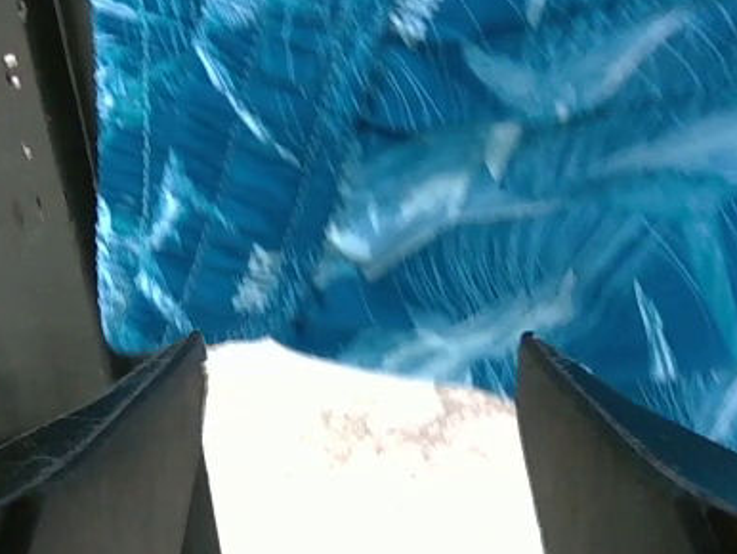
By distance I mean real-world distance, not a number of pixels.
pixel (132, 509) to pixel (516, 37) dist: 5.0 inches
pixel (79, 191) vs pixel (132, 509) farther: pixel (79, 191)
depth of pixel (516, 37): 6.7 inches
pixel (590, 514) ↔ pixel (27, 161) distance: 7.2 inches
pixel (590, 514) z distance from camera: 3.9 inches
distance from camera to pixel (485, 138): 7.2 inches
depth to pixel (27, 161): 8.4 inches
